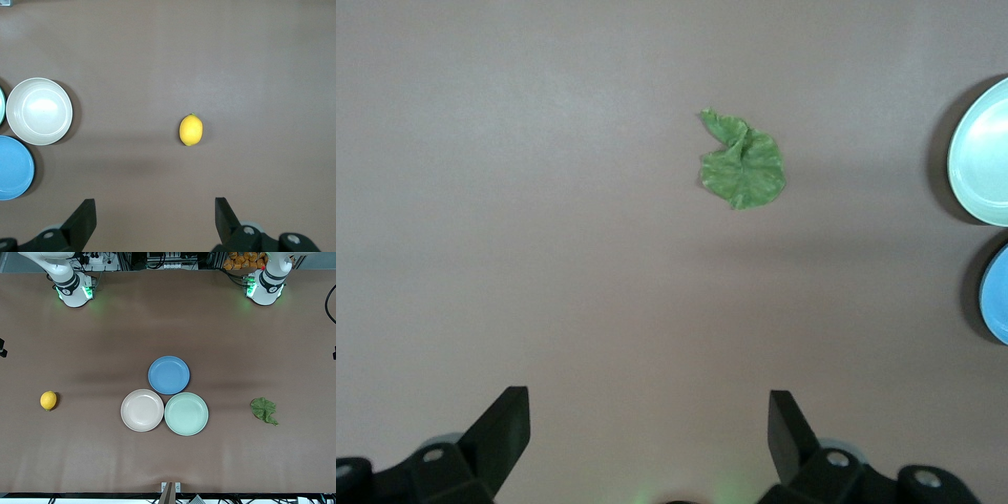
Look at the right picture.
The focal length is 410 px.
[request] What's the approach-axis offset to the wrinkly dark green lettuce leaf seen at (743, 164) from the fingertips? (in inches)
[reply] 15.8 in forward.
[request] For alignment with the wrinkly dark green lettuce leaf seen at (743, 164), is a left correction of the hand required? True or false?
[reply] False.
